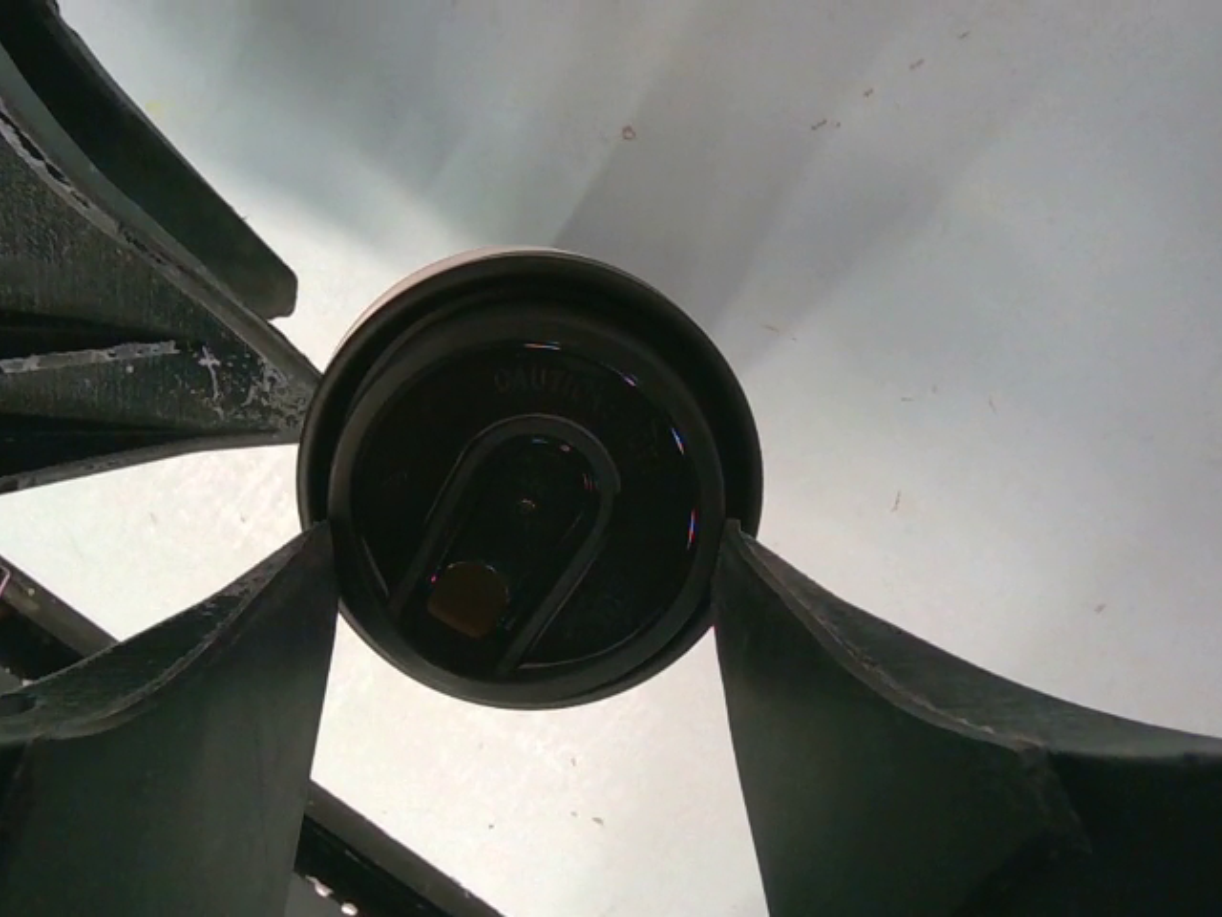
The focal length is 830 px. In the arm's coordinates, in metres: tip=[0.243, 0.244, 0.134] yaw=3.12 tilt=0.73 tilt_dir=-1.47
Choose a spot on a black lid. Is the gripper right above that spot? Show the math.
Black lid: pixel (529, 478)
Spot straight below the gripper: (525, 552)
Offset right in the image ≈ 0.002 m
Offset up in the image ≈ 0.014 m
Image right, in the arm's axes = (cos(yaw), sin(yaw)) = (cos(3.12), sin(3.12)) = (-1.000, 0.022)
Image up, in the arm's axes = (-sin(yaw), cos(yaw)) = (-0.022, -1.000)
Move = offset right × image right + offset up × image up = 0.002 × (-1.000, 0.022) + 0.014 × (-0.022, -1.000) = (-0.002, -0.014) m
Target = tip + move = (0.243, 0.244) + (-0.002, -0.014) = (0.241, 0.230) m
Distance to move = √((-0.002)² + (-0.014)²) = 0.014 m
Lined up (within 0.02 m)? 0.014 < 0.02, so yes
